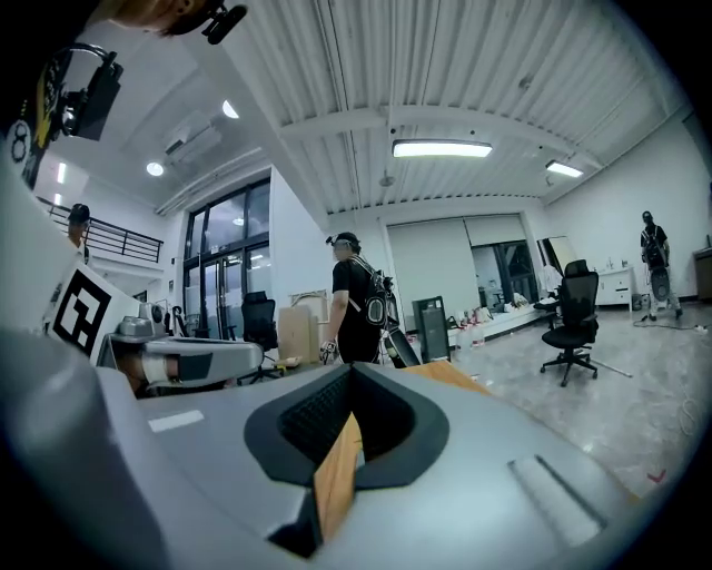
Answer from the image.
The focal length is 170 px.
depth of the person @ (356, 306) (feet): 4.0
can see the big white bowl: No.
